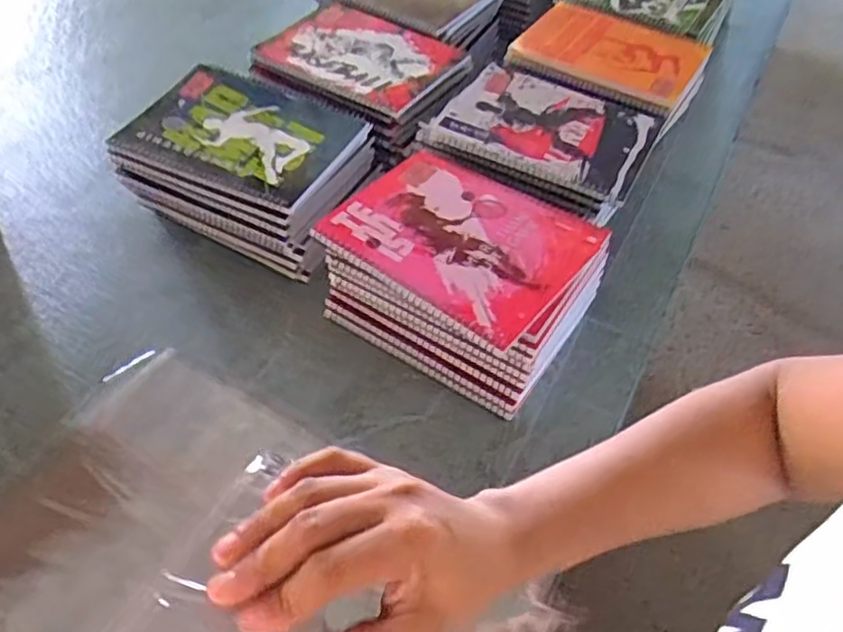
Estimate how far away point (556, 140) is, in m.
0.662
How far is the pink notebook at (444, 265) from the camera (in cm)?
57.6
